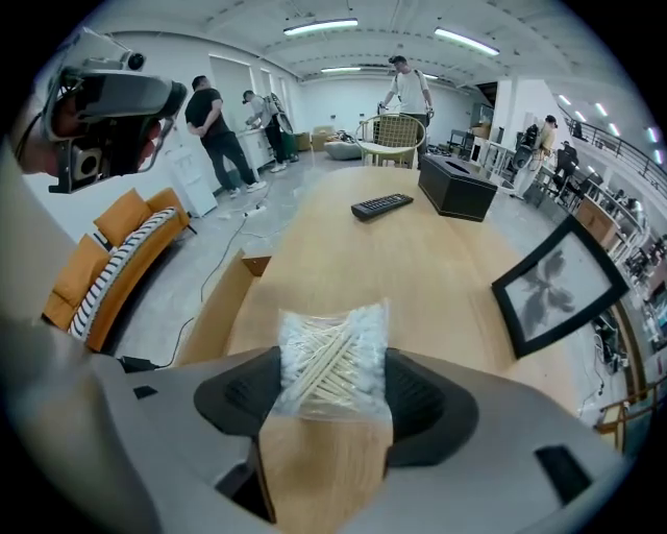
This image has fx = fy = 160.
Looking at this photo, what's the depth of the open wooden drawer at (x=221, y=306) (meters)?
The open wooden drawer at (x=221, y=306) sits 0.282 meters from the camera.
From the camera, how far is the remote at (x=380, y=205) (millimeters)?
The distance from the camera to the remote at (x=380, y=205) is 299 millimeters.
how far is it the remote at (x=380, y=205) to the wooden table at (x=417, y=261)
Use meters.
Measured in 3D, the distance from the remote at (x=380, y=205) to the wooden table at (x=417, y=261) is 0.145 meters.
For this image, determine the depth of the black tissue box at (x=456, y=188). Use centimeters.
The black tissue box at (x=456, y=188) lies at roughly 24.6 centimeters from the camera.
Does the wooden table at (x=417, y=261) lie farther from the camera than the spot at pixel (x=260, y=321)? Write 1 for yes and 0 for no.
1
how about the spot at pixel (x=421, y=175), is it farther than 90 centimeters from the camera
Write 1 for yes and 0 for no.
0
